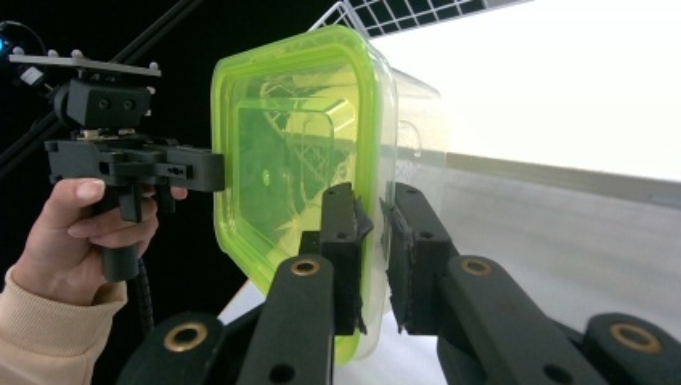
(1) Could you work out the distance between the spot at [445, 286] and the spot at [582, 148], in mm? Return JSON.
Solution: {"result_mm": 390}
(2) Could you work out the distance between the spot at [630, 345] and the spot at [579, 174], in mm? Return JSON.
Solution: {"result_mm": 360}
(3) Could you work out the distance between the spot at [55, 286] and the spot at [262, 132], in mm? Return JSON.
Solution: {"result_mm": 246}
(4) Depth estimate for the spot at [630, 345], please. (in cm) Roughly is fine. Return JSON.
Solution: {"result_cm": 5}
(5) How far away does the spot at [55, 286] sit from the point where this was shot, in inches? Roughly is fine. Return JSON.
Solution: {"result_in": 12}
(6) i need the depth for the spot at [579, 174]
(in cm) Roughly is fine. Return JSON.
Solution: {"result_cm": 35}
